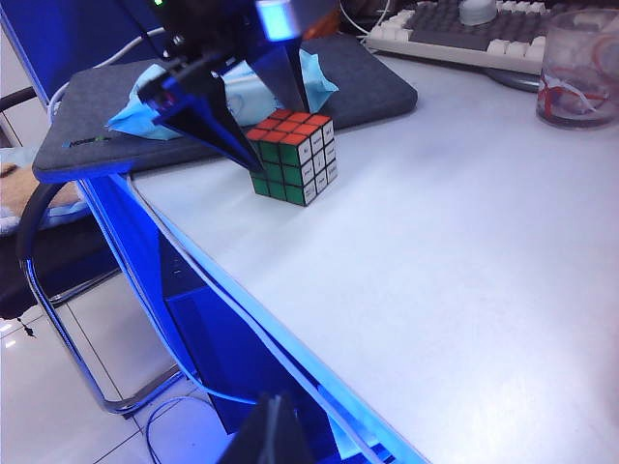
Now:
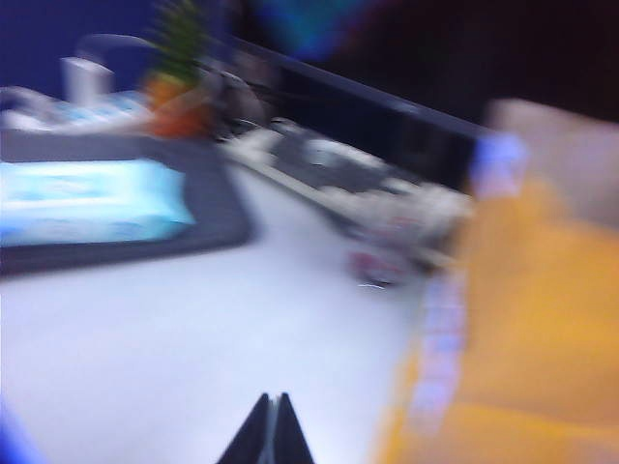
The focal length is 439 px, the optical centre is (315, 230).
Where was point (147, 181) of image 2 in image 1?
hidden
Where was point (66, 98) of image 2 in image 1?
hidden
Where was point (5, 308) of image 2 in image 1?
[188, 186]
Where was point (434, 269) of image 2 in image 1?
out of view
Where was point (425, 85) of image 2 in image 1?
out of view
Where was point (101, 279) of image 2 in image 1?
hidden
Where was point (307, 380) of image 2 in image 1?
[506, 217]
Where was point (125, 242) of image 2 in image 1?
hidden
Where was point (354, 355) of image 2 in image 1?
[563, 191]
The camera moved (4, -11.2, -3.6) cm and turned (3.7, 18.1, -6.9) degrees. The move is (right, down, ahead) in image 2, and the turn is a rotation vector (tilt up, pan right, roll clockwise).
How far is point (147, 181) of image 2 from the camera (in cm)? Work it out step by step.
Same point in image 1: hidden, so can't triangulate
Estimated depth ≈ 51.1 cm
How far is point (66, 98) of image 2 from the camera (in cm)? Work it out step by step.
Same point in image 1: hidden, so can't triangulate
Estimated depth ≈ 73.0 cm
